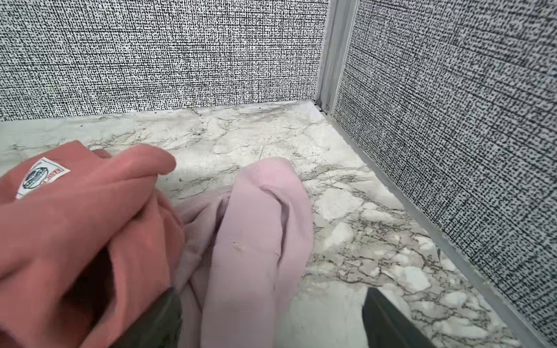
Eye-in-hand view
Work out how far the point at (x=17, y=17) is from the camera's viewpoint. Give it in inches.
12.1 inches.

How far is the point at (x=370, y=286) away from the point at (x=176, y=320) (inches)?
6.5 inches.

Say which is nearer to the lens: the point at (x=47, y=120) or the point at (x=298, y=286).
The point at (x=298, y=286).

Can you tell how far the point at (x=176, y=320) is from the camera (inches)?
3.6 inches.

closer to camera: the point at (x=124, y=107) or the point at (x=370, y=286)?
The point at (x=370, y=286).

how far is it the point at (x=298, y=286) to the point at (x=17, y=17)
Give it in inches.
19.3 inches.

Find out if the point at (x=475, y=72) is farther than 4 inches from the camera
Yes.

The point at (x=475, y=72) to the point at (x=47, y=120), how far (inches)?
22.4 inches.

